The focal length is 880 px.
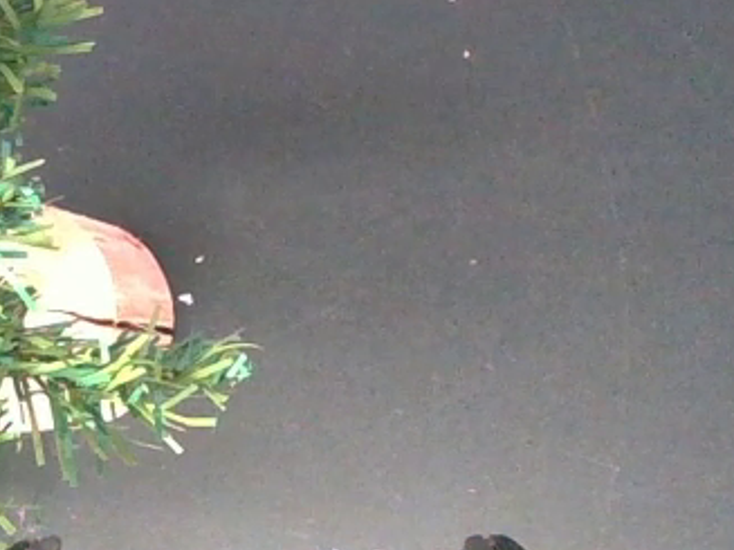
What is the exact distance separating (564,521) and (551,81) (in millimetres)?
165

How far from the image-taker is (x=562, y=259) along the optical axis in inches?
13.47

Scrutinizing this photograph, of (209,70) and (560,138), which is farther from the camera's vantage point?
(209,70)

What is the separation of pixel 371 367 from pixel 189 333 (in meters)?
0.082

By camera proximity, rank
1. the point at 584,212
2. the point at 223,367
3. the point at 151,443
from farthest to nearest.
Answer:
the point at 151,443 > the point at 584,212 > the point at 223,367

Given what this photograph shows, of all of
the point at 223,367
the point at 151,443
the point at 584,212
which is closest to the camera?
the point at 223,367

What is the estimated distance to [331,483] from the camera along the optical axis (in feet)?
1.163

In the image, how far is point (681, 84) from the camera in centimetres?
33.8

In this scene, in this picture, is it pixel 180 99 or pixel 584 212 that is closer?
pixel 584 212

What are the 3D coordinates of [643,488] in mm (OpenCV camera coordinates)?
(96, 76, 327)

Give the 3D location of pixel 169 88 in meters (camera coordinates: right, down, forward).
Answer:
(-0.090, -0.085, 0.392)

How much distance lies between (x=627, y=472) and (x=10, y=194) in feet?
0.812

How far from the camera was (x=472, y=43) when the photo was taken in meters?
0.360

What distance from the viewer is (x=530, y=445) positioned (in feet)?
1.108

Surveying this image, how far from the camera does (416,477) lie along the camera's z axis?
347 mm

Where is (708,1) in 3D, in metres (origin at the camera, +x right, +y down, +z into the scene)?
(0.123, -0.100, 0.339)

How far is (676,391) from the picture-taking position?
32.8 centimetres

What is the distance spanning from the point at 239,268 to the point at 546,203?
0.127 m

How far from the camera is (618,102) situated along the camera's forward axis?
343 mm

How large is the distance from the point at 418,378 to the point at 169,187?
139 millimetres

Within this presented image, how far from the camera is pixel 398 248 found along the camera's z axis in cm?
35.8

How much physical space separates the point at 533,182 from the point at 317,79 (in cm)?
10.0
